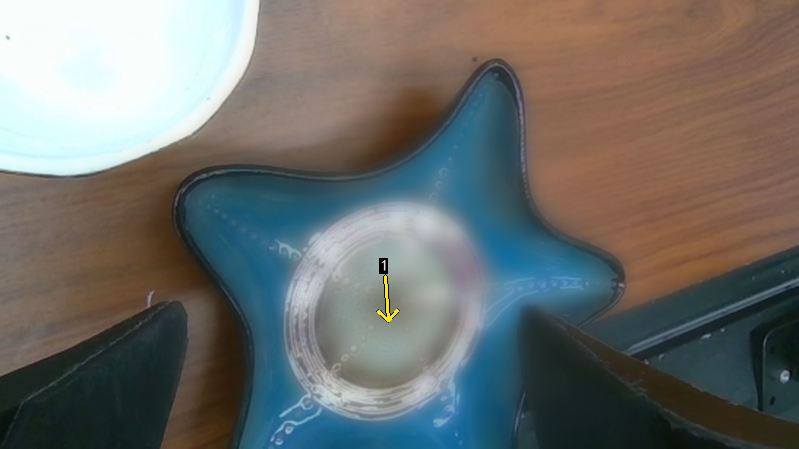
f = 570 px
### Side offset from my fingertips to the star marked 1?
Something like 1.1 cm right.

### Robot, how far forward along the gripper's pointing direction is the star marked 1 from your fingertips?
Looks like 6.4 cm.

